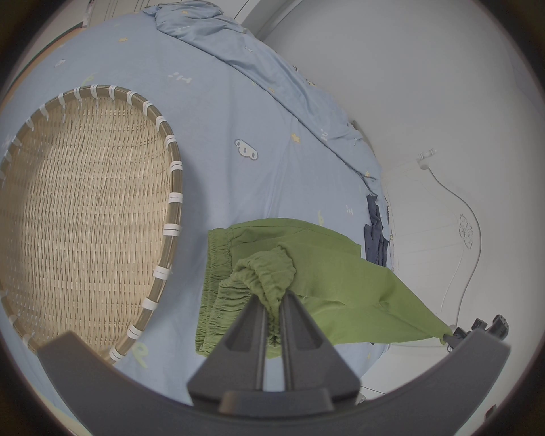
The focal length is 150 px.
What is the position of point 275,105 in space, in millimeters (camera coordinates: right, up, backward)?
(9, 332, -365)

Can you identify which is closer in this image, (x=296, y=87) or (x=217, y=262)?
(x=217, y=262)

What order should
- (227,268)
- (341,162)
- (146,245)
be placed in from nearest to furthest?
1. (146,245)
2. (227,268)
3. (341,162)

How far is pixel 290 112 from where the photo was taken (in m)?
0.412

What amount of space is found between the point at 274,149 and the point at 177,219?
0.900 ft

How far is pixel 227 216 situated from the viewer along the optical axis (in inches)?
8.34

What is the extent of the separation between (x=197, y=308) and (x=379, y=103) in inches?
71.49

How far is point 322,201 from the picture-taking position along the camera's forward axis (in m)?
0.383

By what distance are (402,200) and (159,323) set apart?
1.411m

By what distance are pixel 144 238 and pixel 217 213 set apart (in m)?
0.101

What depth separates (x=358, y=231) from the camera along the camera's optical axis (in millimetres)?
504

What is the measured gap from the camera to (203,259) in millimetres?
177

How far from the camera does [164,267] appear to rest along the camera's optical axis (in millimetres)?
87

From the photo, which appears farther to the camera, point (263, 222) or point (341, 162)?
point (341, 162)

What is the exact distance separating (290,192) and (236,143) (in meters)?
0.146

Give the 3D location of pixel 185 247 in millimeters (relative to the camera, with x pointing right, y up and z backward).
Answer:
(-110, -37, -166)

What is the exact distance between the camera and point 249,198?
0.795 ft

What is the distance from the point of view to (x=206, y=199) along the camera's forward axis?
0.647ft

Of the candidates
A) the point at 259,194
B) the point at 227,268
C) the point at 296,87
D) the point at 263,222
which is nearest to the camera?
the point at 227,268

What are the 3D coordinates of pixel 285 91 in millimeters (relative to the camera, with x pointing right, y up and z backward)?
(43, 417, -389)

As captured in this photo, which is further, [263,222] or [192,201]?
[263,222]

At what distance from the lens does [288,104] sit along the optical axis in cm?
40.0

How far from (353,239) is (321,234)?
0.732 feet
